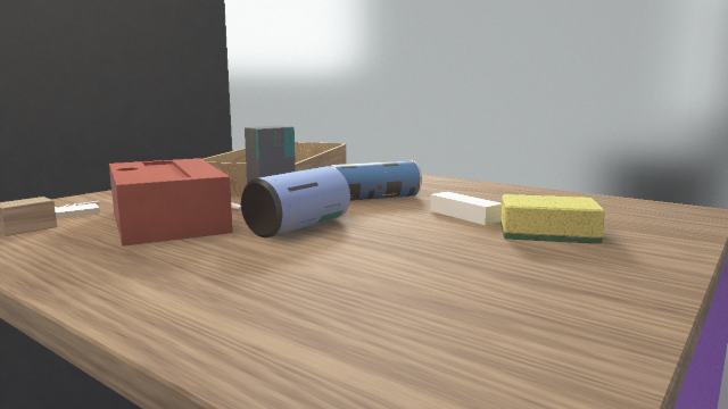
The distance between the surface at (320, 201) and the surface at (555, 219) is 25.8cm.
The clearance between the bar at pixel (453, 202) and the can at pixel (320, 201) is 12.0cm.
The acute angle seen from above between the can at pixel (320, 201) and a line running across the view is 52°.
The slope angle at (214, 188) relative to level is 90°.
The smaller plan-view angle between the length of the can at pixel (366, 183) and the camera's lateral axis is 19°.
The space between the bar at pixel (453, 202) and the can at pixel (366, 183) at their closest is 6.6cm.
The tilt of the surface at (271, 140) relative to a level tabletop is 90°.
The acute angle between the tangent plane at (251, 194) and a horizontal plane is 90°.
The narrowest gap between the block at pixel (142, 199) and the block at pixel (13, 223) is 6.3cm.
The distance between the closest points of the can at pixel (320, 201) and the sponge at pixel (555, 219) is 18.1cm.
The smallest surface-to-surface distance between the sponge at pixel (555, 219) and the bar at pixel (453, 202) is 1.0cm.
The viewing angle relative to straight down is 78°.
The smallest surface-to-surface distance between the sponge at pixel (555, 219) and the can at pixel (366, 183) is 17.1cm.
